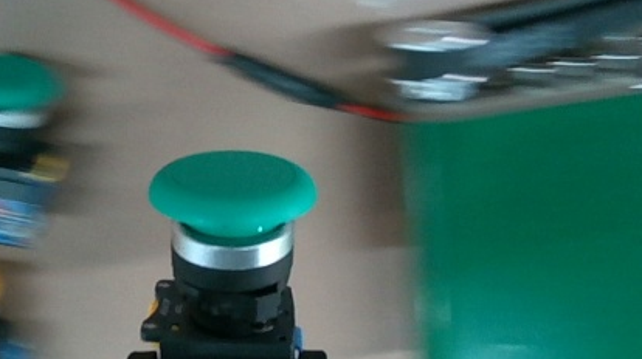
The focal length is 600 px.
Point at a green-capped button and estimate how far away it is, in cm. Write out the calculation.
Position in the image: (224, 194)
Endpoints: (149, 194), (315, 194)
Size in the image = 315 - 149 = 166 px
Real size ≈ 3.8 cm
Distance from the camera = focal length · real size / size in the image = 600 · 3.8 / 166 = 13.7 cm
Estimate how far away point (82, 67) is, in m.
0.259
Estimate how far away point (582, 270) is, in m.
0.230
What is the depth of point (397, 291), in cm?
31.9
